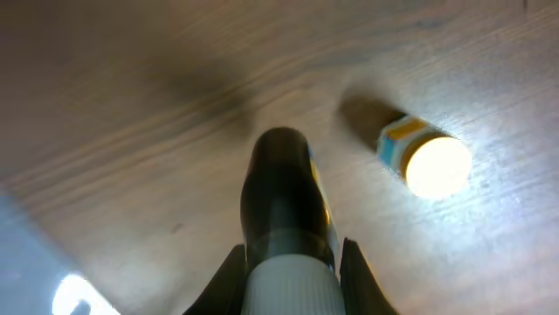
[request] Width of the white cap seen at <439, 165> please.
[reply] Roughly 1.5 inches.
[request] Could you estimate how far the white cap seen at <439, 165> is from the camera?
[reply] Maybe 6.5 inches.
